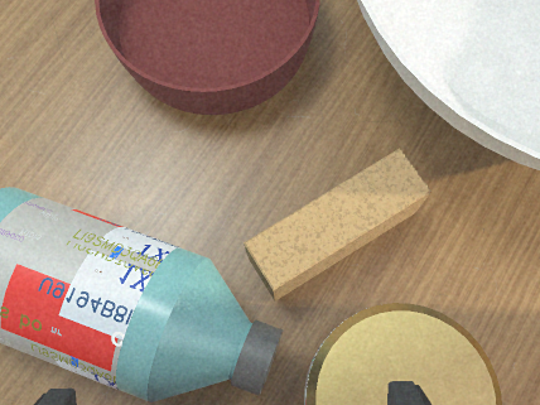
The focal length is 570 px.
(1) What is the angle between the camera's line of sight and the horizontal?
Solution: approximately 72°
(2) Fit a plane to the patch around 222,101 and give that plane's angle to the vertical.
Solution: approximately 7°
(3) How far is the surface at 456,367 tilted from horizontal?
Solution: approximately 0°
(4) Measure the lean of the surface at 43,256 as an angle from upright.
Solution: approximately 79°
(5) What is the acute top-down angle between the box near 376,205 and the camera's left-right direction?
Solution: approximately 32°
